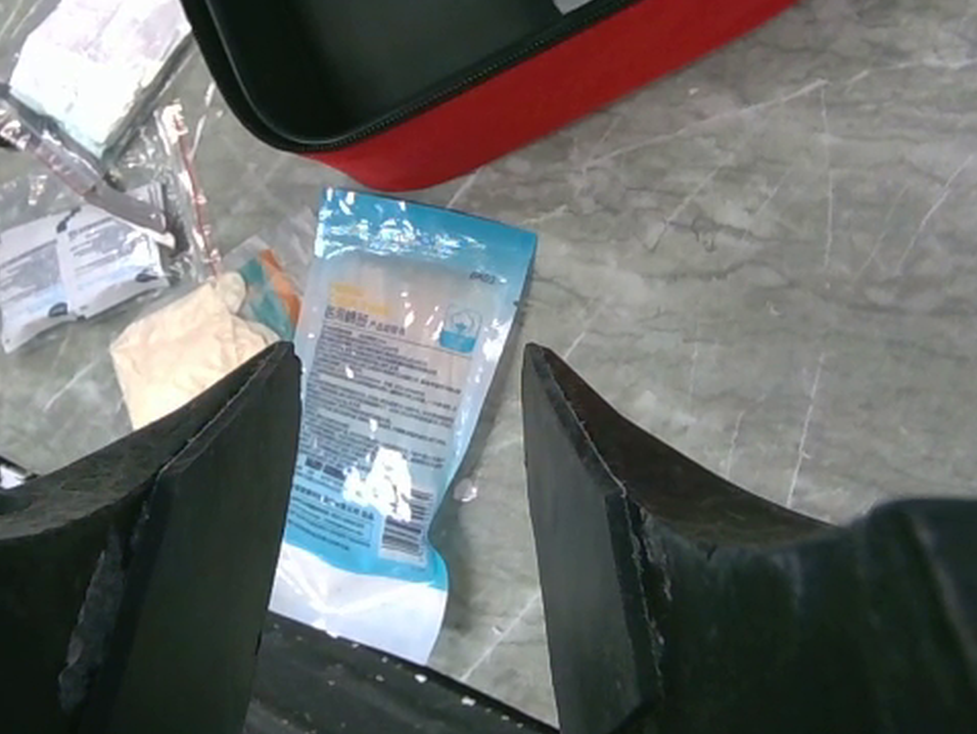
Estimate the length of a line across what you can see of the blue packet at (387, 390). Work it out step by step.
Physical span ≈ 17.6 cm
Edge pixels: (327, 630), (433, 208)
Span in the image = √((433 − 327)² + (630 − 208)²) = 435 px
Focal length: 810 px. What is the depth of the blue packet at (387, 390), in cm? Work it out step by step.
Depth = focal length × physical span / span in the image = 810 × 17.6 / 435 = 32.8 cm
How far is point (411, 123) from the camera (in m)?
0.261
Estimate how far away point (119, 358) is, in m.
0.369
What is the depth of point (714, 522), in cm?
6.9
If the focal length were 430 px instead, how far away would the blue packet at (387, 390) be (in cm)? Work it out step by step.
Depth = focal length × physical span / span in the image = 430 × 17.6 / 435 = 17.4 cm
